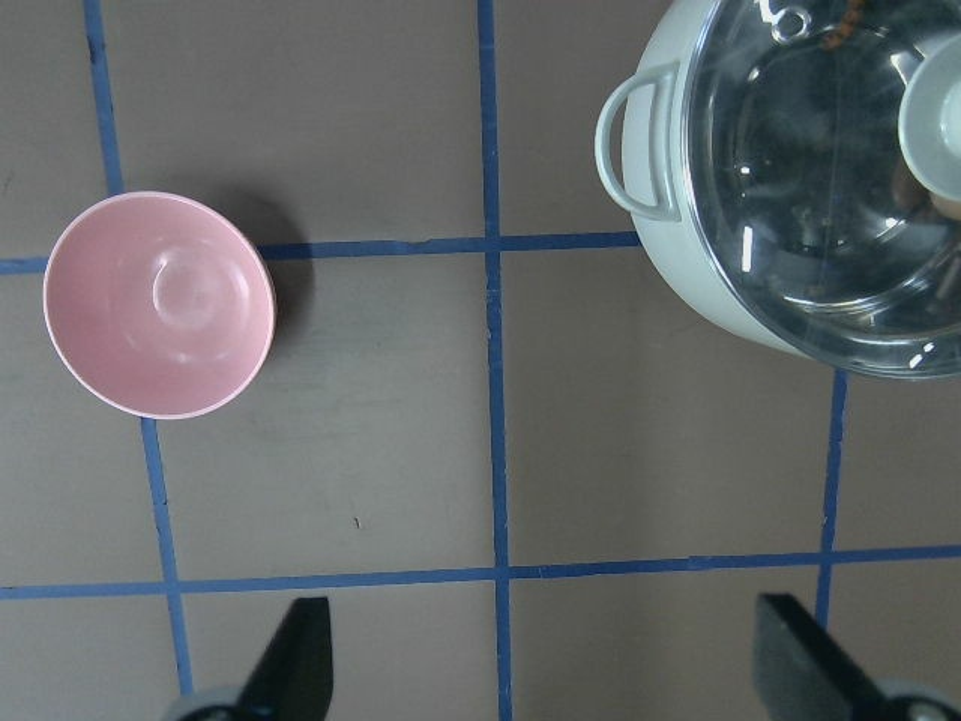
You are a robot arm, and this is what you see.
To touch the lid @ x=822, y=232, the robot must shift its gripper 189 mm to the right, 108 mm up and 266 mm forward.
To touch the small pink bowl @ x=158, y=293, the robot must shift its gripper 225 mm to the left, 71 mm up and 300 mm forward.
